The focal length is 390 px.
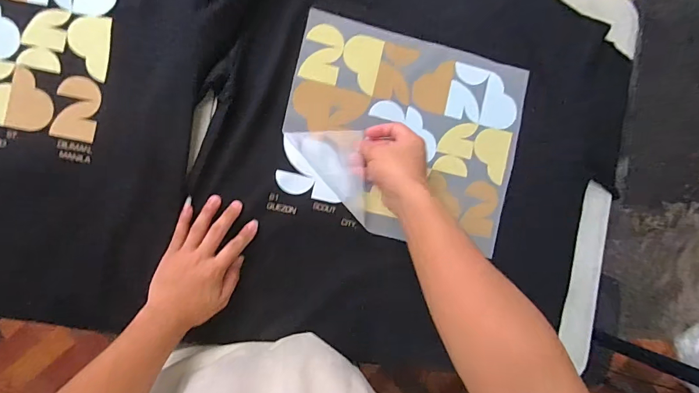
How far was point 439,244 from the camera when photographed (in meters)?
0.404

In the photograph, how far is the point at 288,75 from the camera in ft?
1.734

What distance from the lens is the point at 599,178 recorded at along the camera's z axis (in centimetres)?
62.5

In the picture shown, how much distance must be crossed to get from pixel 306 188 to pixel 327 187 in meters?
0.029

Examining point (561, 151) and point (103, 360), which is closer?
point (103, 360)

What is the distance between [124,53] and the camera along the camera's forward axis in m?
0.485

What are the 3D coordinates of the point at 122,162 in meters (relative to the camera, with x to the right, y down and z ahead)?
(-0.296, -0.044, 0.483)

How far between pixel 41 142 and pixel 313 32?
386mm

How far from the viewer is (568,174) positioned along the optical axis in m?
0.622

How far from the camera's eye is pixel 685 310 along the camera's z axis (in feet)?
5.449

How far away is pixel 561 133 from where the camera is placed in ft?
2.065

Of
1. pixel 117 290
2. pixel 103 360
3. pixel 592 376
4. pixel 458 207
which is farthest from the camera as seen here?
pixel 592 376

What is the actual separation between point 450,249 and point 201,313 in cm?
30.2

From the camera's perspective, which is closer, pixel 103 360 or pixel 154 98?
pixel 103 360

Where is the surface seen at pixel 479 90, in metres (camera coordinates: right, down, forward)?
(0.189, -0.156, 0.587)

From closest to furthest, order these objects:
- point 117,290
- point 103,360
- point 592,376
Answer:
point 103,360 → point 117,290 → point 592,376

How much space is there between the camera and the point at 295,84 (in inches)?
20.93

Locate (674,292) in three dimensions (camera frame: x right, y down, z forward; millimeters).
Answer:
(1296, 386, 1650)

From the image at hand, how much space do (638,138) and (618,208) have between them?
28.7 cm

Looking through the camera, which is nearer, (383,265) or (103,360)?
(103,360)

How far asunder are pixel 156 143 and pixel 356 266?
0.313 m

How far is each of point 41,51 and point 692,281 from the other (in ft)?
7.302

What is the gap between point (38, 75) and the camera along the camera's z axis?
467 mm
